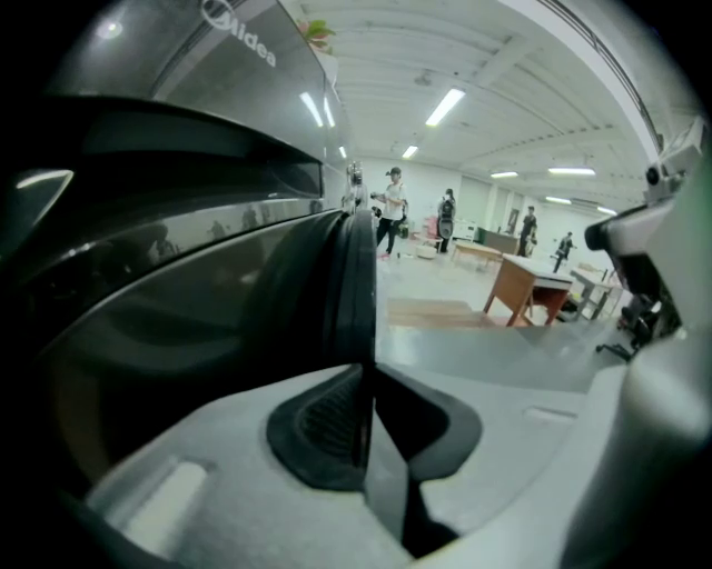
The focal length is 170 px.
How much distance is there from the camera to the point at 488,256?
2646mm

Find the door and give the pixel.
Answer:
[354, 278]

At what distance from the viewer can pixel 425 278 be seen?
2.339 meters

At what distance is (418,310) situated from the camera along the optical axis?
143.1 centimetres

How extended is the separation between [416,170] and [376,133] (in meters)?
1.675

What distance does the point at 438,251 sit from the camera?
3.770 m

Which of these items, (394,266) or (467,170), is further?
(467,170)

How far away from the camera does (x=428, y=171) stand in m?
4.339

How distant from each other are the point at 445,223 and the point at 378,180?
2.451m

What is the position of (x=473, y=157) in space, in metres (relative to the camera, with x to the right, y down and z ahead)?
(3.029, -3.376, 3.398)

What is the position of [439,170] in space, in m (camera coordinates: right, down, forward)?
(2.387, -3.384, 4.269)

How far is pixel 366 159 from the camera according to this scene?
4464 mm

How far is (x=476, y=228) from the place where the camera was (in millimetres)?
4692

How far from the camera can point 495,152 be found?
275.6 cm

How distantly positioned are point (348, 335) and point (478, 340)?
1.131 meters

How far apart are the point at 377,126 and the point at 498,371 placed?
15.268ft

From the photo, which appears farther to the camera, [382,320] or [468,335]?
[468,335]

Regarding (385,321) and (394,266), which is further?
(394,266)
